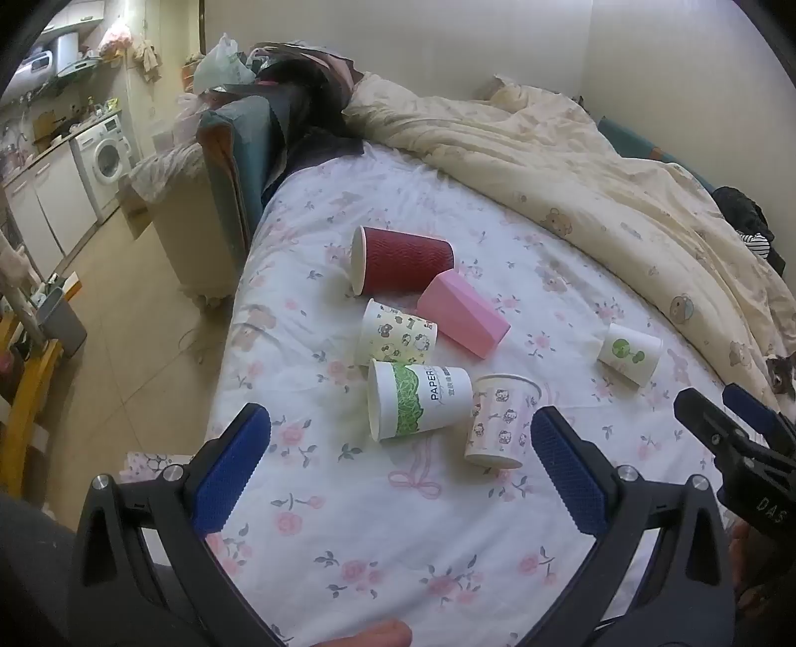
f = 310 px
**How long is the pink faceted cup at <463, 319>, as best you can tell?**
Best guess, 9.6 cm.

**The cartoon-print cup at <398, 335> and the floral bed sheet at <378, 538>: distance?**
Just about 17.9 cm.

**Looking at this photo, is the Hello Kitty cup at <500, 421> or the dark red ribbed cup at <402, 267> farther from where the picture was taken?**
The dark red ribbed cup lies farther out.

